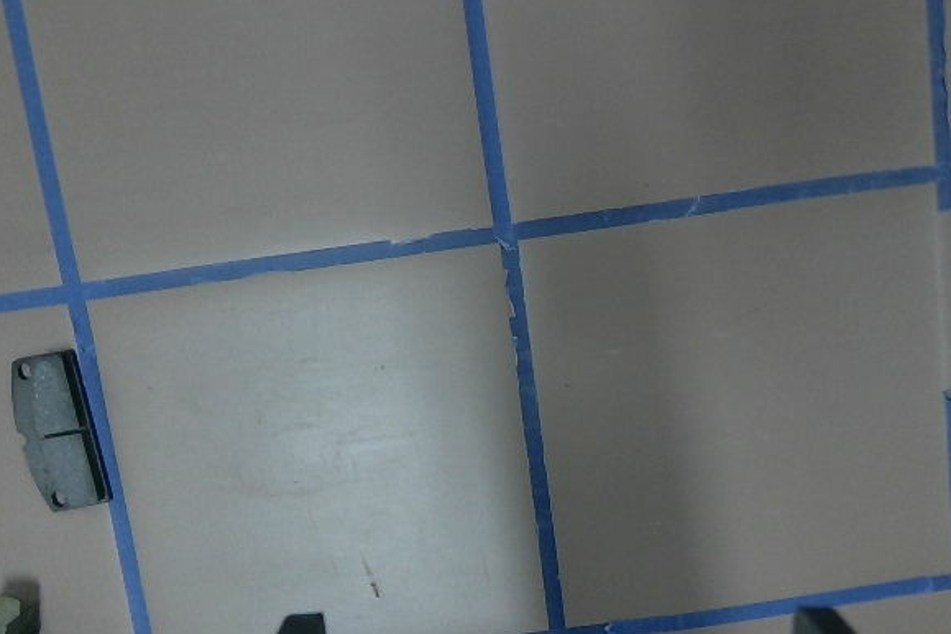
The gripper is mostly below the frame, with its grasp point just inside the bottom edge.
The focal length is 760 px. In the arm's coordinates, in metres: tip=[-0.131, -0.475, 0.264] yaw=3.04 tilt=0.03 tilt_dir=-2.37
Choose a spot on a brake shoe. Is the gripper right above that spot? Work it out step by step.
Brake shoe: at (0, 629)
Going straight down, the gripper lands at: (512, 410)
Gap right in the image ≈ -0.287 m
Gap up in the image ≈ -0.113 m
Image right, in the arm's axes = (cos(yaw), sin(yaw)) = (cos(3.04), sin(3.04)) = (-0.995, 0.101)
Image up, in the arm's axes = (-sin(yaw), cos(yaw)) = (-0.101, -0.995)
Move = gap right * image right + gap up * image up = -0.287 * (-0.995, 0.101) + (-0.113) * (-0.101, -0.995) = (0.297, 0.083) m
Target = tip + move = (-0.131, -0.475) + (0.297, 0.083) = (0.166, -0.392) m
Distance to move = sqrt(0.297^2 + 0.083^2) = 0.308 m
Lined up (within 0.02 m)? 0.308 >= 0.02, so no
